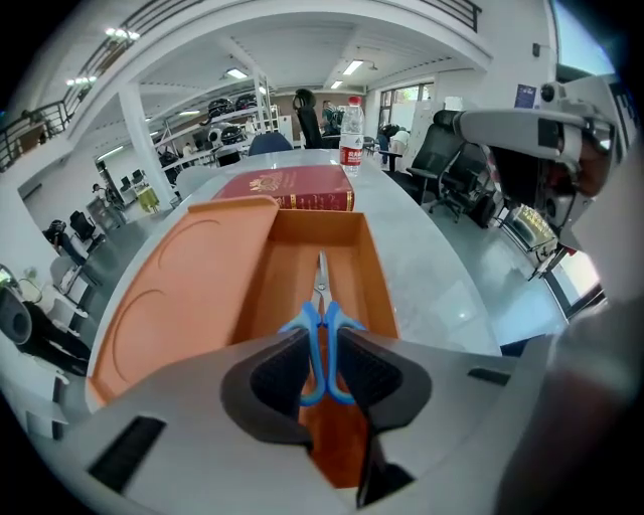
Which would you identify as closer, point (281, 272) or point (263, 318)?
point (263, 318)

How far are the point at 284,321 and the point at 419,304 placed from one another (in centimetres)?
15.6

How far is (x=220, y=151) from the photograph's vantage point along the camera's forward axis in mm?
1706

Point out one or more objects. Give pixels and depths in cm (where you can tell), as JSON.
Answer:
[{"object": "open orange container", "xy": [378, 271], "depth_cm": 13.6}, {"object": "water bottle", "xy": [350, 132]}, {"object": "red book", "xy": [286, 187], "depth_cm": 27.0}]

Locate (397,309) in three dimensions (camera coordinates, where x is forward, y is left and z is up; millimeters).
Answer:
(158, -87, -62)

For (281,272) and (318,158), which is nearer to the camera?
(281,272)

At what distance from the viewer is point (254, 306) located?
0.152m

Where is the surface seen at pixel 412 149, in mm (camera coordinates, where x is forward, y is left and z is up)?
(2328, -1743, 2056)

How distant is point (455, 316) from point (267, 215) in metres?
0.256

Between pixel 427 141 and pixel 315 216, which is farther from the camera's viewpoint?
pixel 427 141

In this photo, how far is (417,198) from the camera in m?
1.014

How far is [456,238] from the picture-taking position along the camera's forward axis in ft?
4.114

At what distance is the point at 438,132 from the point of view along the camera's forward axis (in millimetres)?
999

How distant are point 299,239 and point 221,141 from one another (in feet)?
8.224

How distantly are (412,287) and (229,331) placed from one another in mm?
199

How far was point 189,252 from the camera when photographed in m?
0.124

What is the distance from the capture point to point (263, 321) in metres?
0.144

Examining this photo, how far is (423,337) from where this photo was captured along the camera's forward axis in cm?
13.3
